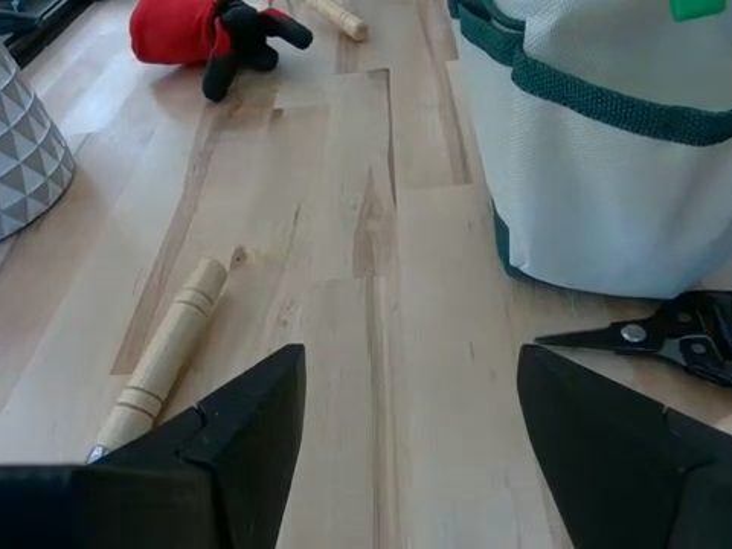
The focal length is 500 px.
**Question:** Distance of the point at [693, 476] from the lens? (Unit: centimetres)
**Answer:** 5.7 centimetres

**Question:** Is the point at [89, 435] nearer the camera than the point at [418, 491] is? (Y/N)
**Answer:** N

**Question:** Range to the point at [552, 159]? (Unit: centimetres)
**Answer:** 15.8 centimetres

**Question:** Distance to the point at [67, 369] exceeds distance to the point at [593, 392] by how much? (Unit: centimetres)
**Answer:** 14.4 centimetres

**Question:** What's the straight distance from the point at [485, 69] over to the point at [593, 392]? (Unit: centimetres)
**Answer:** 12.8 centimetres

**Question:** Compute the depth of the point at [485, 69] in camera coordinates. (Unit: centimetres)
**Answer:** 17.1 centimetres

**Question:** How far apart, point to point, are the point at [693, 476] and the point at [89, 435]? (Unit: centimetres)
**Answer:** 21.2 centimetres

